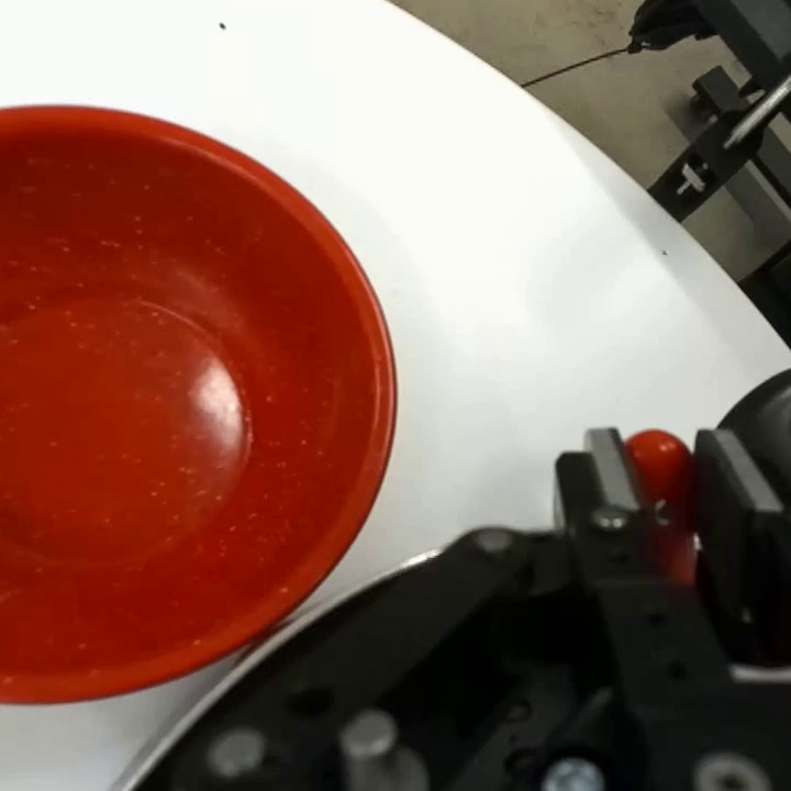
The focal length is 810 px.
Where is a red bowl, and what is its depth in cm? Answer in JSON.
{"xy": [81, 441], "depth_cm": 25.6}
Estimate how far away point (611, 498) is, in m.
0.138
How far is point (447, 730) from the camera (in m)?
0.105
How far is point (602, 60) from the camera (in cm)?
147.4
